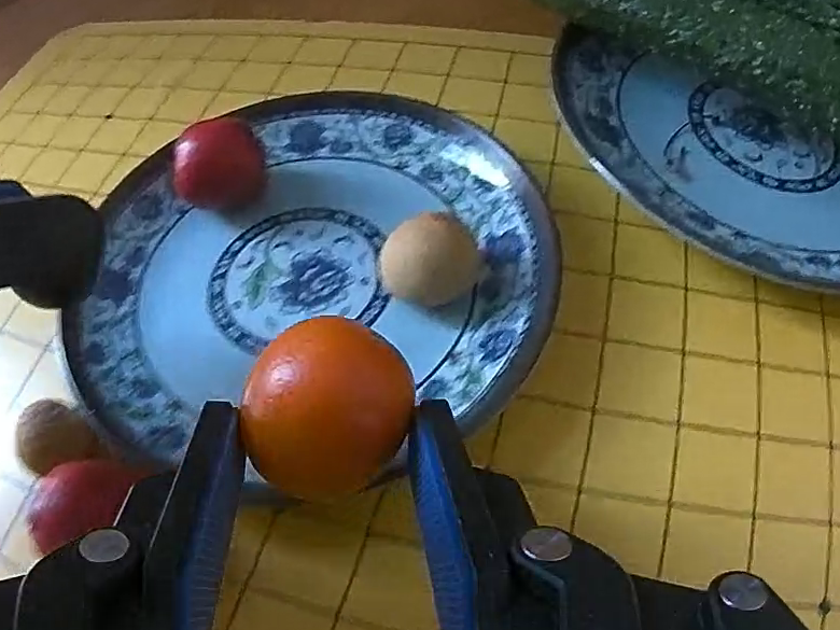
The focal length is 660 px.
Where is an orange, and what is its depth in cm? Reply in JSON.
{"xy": [325, 413], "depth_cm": 10.8}
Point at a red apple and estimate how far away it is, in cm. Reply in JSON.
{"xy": [218, 165], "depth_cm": 20.3}
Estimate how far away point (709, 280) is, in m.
0.176
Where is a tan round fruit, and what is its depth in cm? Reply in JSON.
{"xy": [433, 262], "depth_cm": 16.8}
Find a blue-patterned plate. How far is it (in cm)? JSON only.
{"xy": [756, 190], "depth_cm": 18.8}
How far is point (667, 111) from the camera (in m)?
0.218
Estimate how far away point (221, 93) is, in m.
0.277
